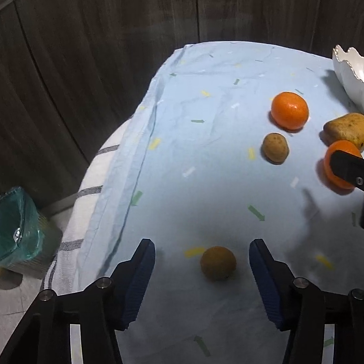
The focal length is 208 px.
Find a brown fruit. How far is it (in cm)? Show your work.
Position in the image: (218, 262)
Endpoints: (200, 267), (236, 260)
Size in pixels = √((236 - 200)² + (267 - 260)²) = 37 px
Physical size ≈ 2.3 cm
Depth = focal length · physical size / size in pixels = 208 · 2.3 / 37 = 12.9 cm
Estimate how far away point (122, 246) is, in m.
0.144
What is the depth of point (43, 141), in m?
0.439
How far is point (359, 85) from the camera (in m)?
0.195
